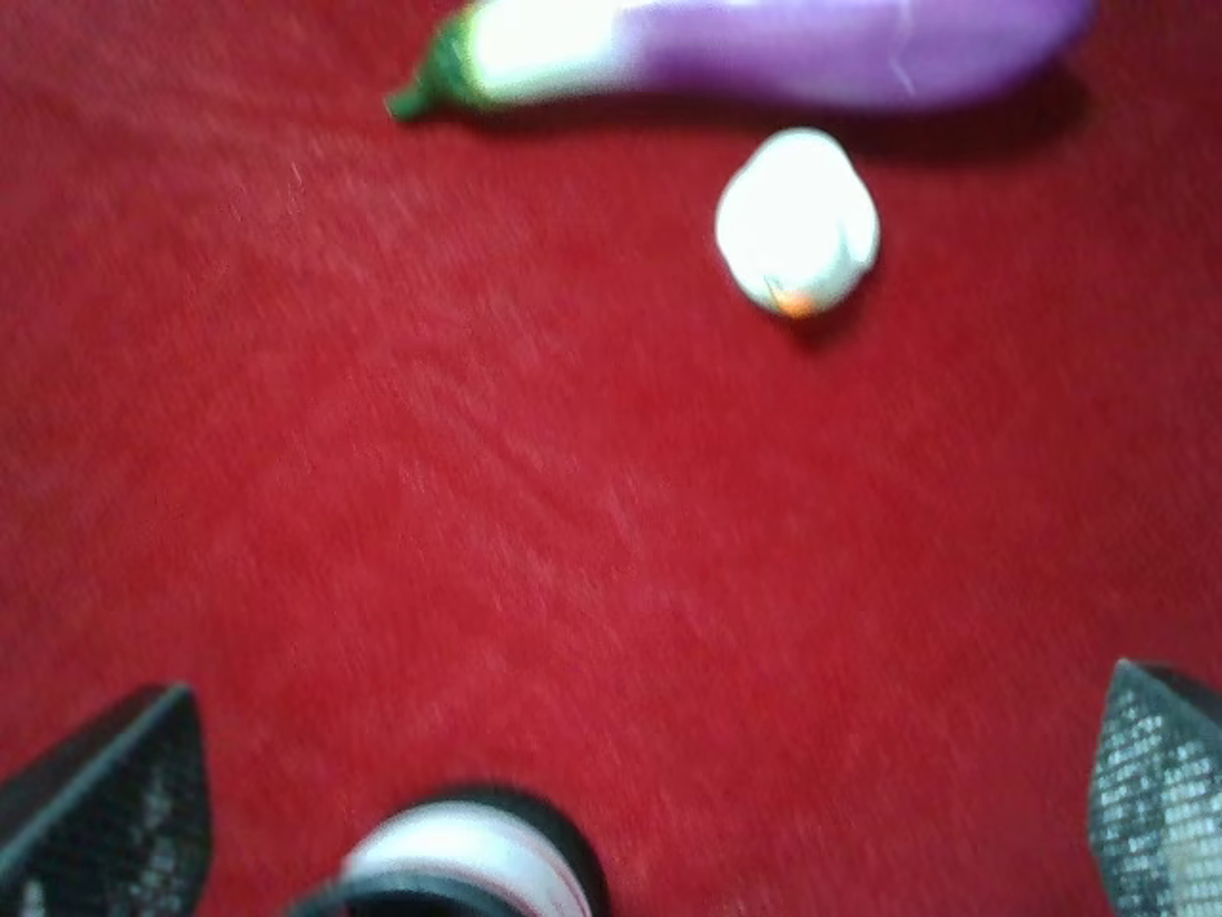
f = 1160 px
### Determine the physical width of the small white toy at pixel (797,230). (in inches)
1.8 inches

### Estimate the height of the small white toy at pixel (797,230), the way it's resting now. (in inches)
1.6 inches

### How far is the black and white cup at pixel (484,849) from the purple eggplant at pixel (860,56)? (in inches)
9.2 inches

